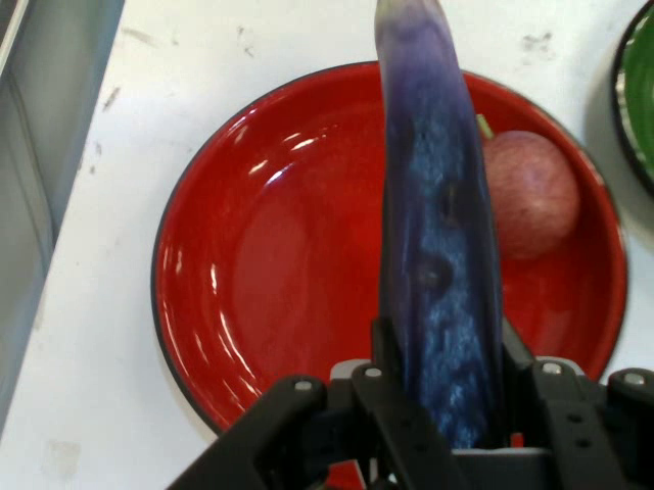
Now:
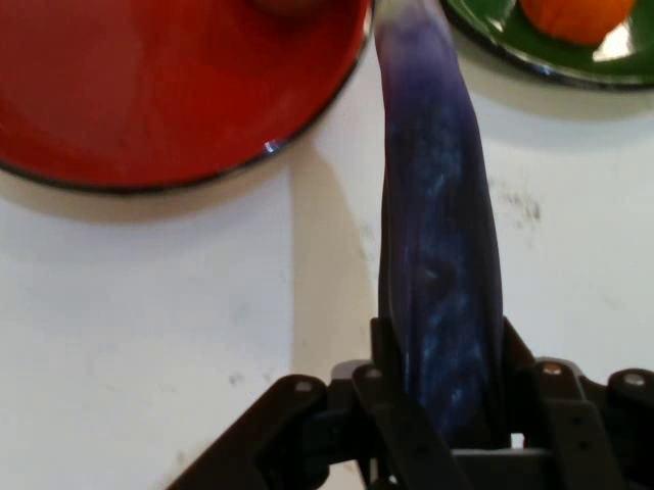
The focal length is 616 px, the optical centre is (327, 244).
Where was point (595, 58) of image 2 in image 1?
out of view
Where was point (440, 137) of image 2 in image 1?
moved
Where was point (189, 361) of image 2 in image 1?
out of view
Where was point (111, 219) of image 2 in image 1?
out of view
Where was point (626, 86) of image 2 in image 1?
out of view
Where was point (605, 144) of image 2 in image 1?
out of view
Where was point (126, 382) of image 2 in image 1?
out of view
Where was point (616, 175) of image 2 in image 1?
out of view
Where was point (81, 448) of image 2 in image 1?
out of view
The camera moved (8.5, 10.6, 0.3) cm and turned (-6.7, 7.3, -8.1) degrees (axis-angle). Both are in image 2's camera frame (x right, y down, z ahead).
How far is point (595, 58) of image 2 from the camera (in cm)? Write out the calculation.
Match in image 1: out of view, so can't triangulate
Depth by eye ~ 35.4 cm
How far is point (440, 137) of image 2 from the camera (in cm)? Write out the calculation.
Match in image 1: it moved, so can't triangulate
Depth by eye ~ 16.4 cm
